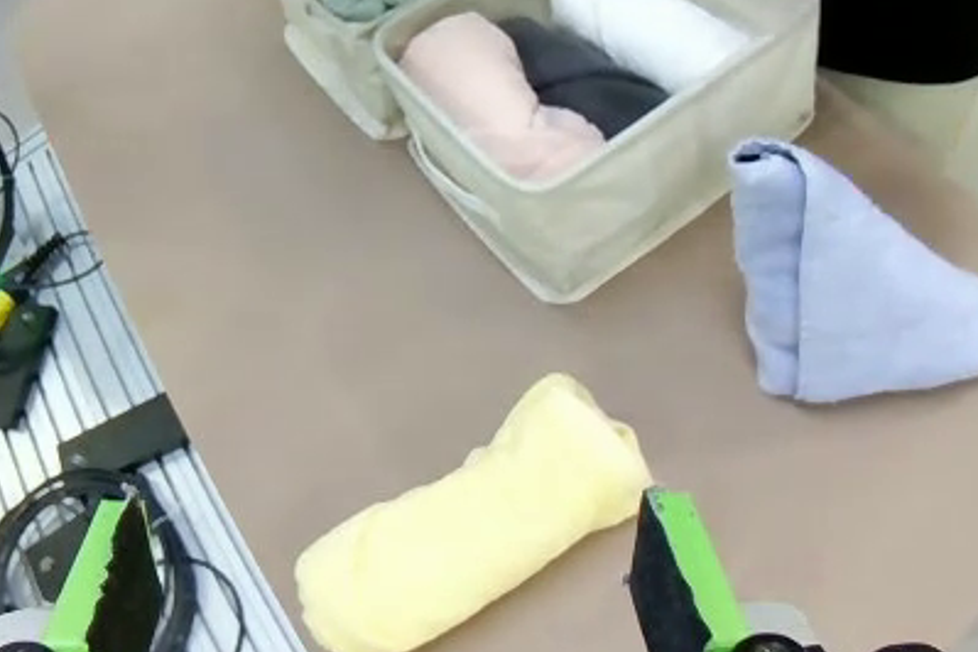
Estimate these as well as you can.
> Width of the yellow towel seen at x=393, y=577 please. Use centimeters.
7.9 centimeters
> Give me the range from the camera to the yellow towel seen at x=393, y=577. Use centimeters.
49.8 centimeters
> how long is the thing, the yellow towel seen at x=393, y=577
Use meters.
0.229 meters
